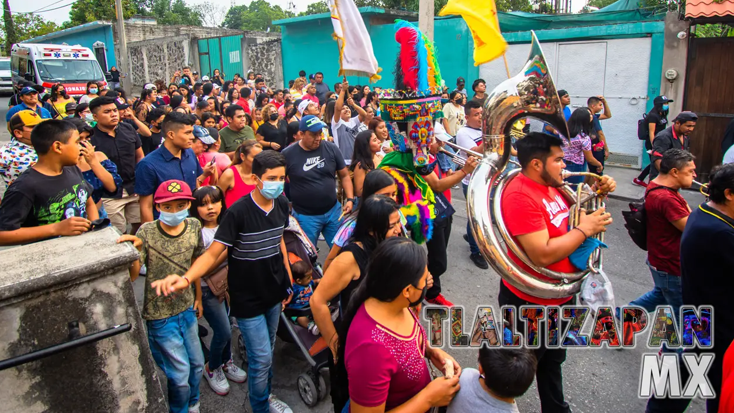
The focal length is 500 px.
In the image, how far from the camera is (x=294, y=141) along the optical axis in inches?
237

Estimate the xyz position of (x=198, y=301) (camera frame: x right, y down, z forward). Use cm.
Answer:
(-110, 62, 326)

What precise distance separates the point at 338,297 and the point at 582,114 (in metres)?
5.18

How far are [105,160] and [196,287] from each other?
2.10 m

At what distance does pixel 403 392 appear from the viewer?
192 cm

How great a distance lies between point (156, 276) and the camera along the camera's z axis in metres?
3.04

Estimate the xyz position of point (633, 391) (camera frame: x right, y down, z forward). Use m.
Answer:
(1.92, 1.33, 3.61)

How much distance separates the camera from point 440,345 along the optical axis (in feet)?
12.8

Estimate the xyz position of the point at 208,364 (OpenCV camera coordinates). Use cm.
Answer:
(-118, 118, 372)

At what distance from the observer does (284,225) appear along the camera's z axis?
11.1 ft

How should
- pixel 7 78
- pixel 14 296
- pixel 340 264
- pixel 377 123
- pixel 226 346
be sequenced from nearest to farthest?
1. pixel 14 296
2. pixel 340 264
3. pixel 226 346
4. pixel 377 123
5. pixel 7 78

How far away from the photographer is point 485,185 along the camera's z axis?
3.03m

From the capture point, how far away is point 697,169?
9.17 m

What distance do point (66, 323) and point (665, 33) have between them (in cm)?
1062

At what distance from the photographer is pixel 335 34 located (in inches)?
167

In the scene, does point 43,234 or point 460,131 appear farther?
point 460,131

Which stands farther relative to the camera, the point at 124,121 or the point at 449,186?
the point at 124,121

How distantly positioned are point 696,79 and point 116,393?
1049cm

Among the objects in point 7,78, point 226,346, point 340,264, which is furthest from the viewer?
point 7,78

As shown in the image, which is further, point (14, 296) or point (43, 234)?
point (43, 234)

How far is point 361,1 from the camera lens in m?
22.9

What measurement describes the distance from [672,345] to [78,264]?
346 centimetres

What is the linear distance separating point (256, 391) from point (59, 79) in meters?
18.2
